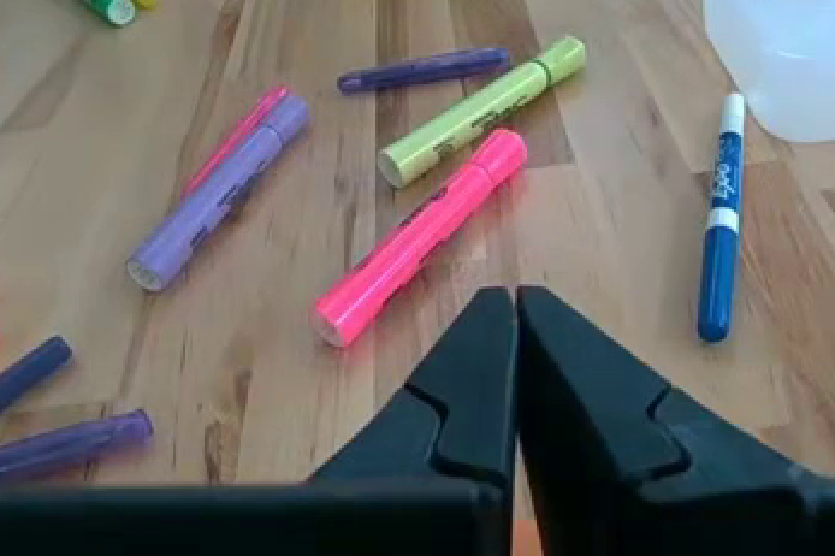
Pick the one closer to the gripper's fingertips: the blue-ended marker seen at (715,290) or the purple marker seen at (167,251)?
blue-ended marker
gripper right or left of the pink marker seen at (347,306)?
right
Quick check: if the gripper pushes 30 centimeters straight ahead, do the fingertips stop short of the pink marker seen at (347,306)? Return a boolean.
False
